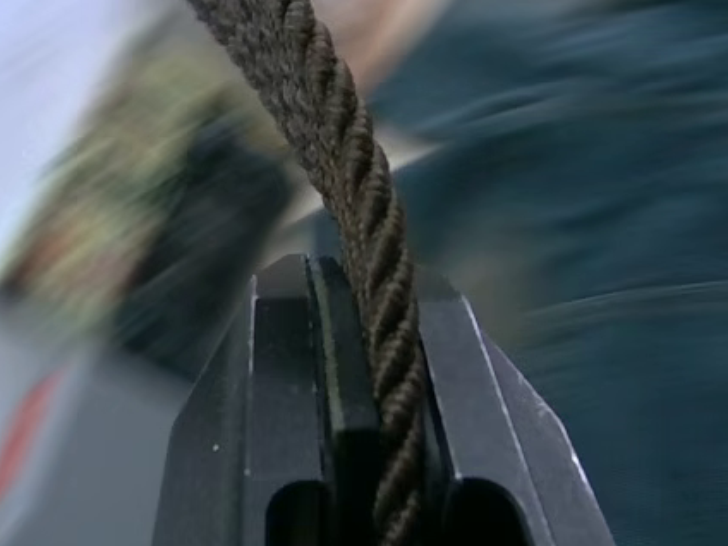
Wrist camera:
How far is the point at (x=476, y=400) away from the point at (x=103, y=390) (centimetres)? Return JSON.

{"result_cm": 32.2}

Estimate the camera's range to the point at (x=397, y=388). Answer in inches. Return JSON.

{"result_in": 2.5}

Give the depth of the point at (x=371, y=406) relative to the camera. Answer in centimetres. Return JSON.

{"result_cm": 6.2}

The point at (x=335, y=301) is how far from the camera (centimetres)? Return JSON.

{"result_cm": 7.3}

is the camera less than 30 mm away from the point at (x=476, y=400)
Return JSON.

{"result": false}

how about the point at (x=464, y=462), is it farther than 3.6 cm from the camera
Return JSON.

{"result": true}

